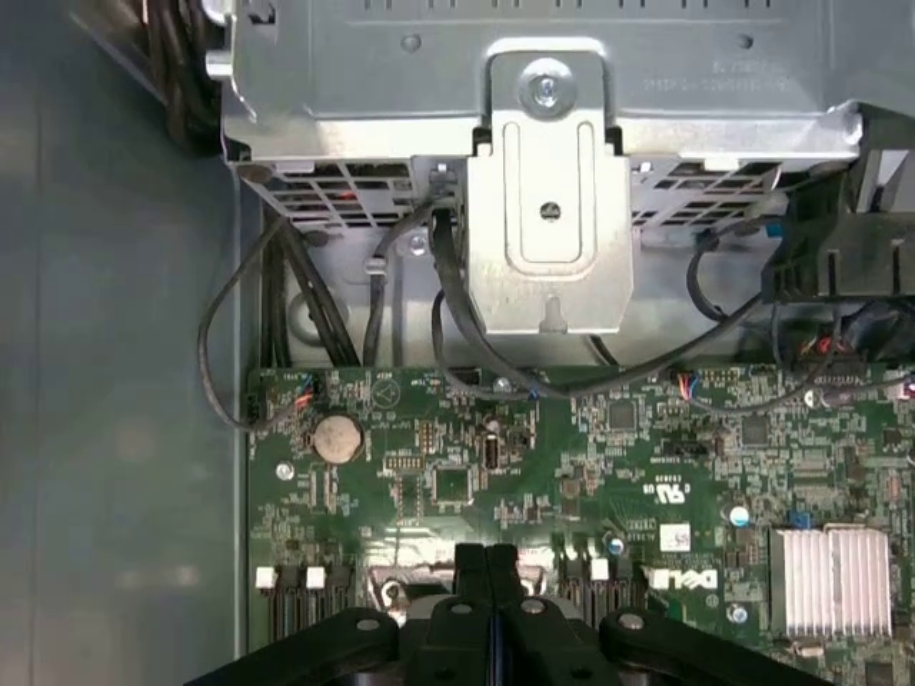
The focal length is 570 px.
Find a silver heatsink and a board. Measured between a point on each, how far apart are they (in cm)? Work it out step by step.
Silver heatsink: pixel (831, 575), depth ≈ 23.3 cm
Board: pixel (631, 496), depth ≈ 24.4 cm
Gap in the image plane ≈ 8.6 cm
Depth gap = 24.4 − 23.3 = 1.1 cm
Distance = √(gap in the image plane² + depth gap²) = √(8.6² + 1.1²) = 8.7 cm
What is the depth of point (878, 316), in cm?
22.9
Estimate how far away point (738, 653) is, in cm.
9.4
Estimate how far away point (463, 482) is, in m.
0.244
